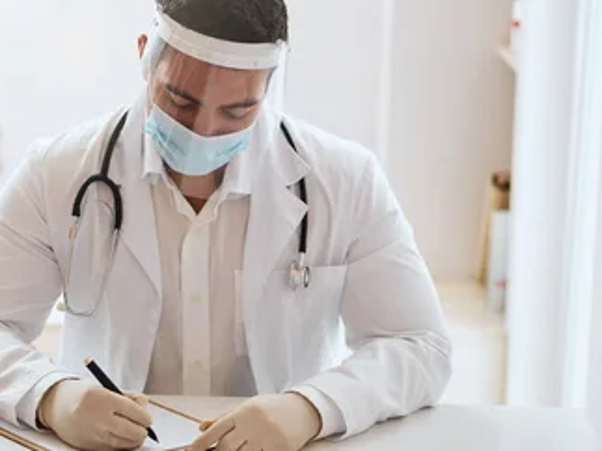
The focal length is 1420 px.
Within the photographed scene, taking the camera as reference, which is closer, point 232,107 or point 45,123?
point 232,107

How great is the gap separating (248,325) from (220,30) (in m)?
0.46

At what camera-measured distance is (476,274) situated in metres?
3.79

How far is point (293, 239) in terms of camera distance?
7.06ft

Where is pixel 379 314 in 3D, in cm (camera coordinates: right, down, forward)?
(12, 13, 211)

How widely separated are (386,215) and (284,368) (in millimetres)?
285

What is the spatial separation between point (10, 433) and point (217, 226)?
0.49 m

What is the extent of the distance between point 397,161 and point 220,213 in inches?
63.0

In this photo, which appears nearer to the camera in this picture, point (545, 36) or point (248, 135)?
point (248, 135)

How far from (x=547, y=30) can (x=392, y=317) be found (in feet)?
3.70

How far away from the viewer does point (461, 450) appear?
1837 mm

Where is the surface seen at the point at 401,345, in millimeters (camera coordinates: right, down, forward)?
(144, 172, 2031)

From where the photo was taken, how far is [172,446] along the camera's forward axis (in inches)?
70.1

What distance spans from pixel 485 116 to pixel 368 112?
0.33 metres

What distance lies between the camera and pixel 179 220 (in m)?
2.16

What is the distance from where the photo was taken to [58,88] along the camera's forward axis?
3.81 metres

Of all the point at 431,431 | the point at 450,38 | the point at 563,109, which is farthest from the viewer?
the point at 450,38

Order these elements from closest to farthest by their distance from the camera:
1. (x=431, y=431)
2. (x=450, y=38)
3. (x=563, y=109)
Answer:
(x=431, y=431), (x=563, y=109), (x=450, y=38)

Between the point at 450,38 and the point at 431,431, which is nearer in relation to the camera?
the point at 431,431

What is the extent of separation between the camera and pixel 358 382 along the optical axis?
1.90 metres

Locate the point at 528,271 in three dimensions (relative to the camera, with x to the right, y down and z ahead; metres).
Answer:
(0.50, 0.10, 3.15)

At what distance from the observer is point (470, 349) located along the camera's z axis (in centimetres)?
341

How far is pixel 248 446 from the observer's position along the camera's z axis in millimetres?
1744
